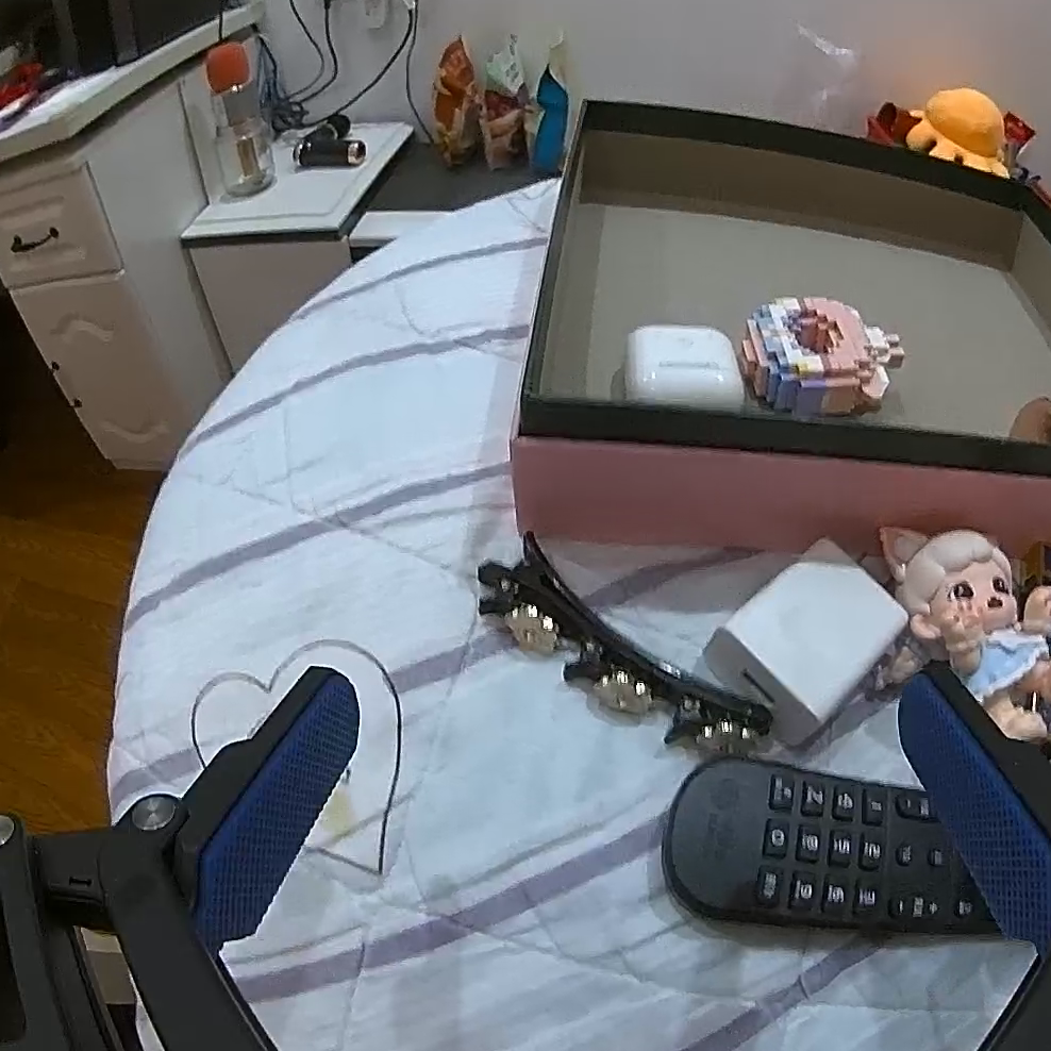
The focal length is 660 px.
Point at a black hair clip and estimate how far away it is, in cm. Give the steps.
Position in the image: (529, 597)
Endpoints: (487, 563), (741, 749)
Span in the image = sqrt((741 - 487)^2 + (749 - 563)^2) = 315 px
Actual span: about 8.9 cm
Depth = focal length * actual span / span in the image = 660 * 8.9 / 315 = 18.6 cm
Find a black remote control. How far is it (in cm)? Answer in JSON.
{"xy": [765, 841], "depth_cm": 14.1}
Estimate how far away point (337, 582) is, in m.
0.186
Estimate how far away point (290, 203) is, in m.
0.850
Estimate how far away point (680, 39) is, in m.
0.926
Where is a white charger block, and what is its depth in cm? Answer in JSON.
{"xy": [800, 645], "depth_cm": 17.0}
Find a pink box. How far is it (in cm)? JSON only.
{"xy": [688, 217], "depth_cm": 33.4}
